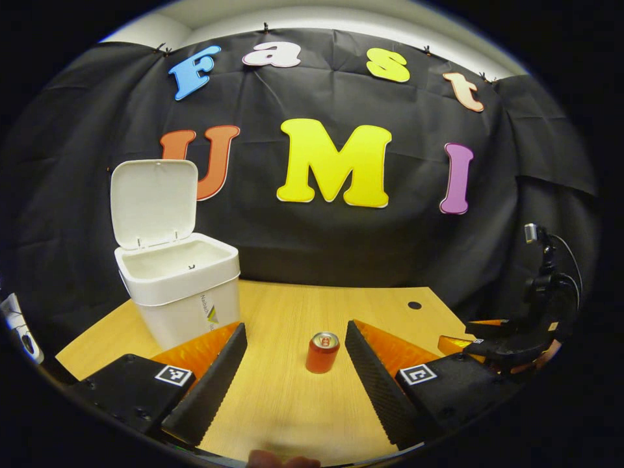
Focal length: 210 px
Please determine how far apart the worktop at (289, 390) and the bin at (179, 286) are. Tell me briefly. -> Straight line: 30.1 centimetres.
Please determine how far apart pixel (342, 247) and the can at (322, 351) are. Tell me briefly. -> Straight line: 39.5 centimetres.
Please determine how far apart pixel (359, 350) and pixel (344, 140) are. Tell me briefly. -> Straight line: 61.5 centimetres.
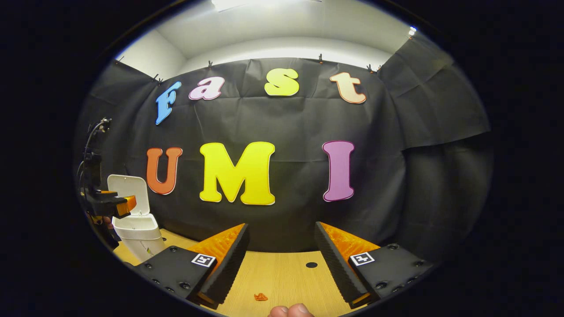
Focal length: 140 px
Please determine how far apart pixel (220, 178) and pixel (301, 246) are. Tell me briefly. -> Straight line: 52.7 centimetres.
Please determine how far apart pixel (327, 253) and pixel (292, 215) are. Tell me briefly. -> Straight line: 47.9 centimetres.
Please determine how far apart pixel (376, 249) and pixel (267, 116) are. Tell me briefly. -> Straight line: 66.4 centimetres.
